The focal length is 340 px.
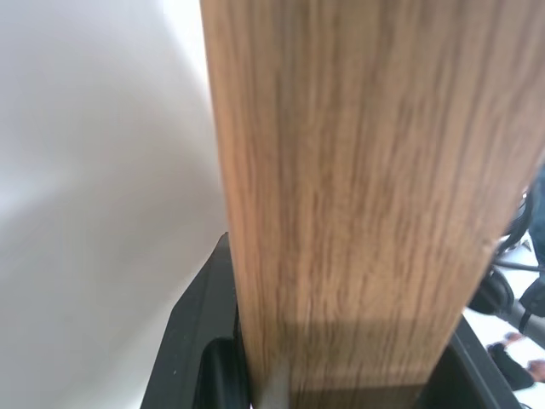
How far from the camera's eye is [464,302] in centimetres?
5.3

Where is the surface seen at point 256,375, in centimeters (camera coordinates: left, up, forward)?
(0.3, -3.0, 6.0)

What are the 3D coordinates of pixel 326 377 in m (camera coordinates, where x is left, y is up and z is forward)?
(-0.009, -0.029, 0.057)

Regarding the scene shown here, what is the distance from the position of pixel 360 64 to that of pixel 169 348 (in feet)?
0.17

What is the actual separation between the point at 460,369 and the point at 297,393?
28 mm

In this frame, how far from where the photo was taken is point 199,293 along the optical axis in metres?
0.07

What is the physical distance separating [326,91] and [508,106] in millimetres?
22

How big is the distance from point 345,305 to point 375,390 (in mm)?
19

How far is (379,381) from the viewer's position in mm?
57

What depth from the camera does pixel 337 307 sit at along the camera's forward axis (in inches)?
2.03

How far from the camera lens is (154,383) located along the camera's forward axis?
2.15 inches

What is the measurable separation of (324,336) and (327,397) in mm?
14

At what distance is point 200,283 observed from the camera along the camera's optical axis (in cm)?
6.8

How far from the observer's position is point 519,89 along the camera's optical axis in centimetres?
3.9

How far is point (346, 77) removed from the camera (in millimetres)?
38

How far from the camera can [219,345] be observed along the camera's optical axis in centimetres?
5.8

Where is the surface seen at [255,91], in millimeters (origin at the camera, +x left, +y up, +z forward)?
(2, 14, 40)
